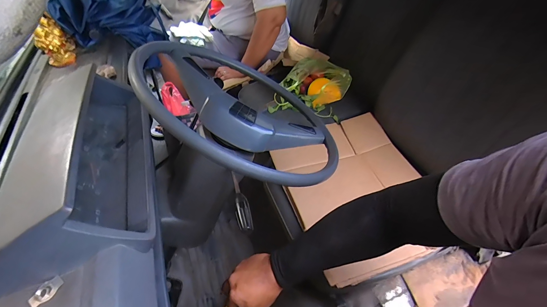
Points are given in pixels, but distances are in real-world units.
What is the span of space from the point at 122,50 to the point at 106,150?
0.40 metres

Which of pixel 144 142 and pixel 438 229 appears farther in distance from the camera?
pixel 144 142

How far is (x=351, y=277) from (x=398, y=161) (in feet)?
1.35

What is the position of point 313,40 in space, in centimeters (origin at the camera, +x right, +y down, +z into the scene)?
(18.5, -53.0, 121.8)

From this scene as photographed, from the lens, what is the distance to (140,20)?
0.77 metres

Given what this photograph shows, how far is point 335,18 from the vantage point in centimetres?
110.0

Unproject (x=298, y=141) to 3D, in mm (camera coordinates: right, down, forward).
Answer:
(51, -24, 527)

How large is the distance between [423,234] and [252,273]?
30.1 centimetres

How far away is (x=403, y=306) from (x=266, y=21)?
3.353 ft

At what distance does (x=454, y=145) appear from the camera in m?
0.69

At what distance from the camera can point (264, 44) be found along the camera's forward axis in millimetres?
1106

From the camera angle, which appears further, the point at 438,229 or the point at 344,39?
the point at 344,39

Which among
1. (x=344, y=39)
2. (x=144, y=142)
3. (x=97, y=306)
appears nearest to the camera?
(x=97, y=306)

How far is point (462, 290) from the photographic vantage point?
0.67 meters

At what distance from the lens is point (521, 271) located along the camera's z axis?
23.1 centimetres

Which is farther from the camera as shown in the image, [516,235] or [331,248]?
[331,248]

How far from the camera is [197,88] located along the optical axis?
49.1 centimetres

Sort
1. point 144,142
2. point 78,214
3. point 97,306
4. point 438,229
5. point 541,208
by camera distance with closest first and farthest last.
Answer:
point 541,208 → point 97,306 → point 438,229 → point 78,214 → point 144,142

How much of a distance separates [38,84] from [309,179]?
0.68 meters

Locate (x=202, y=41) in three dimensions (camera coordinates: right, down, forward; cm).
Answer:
(-32.4, -50.8, 118.7)

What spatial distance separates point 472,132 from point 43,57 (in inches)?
44.90

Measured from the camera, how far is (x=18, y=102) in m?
0.58

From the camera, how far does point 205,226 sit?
1.941ft
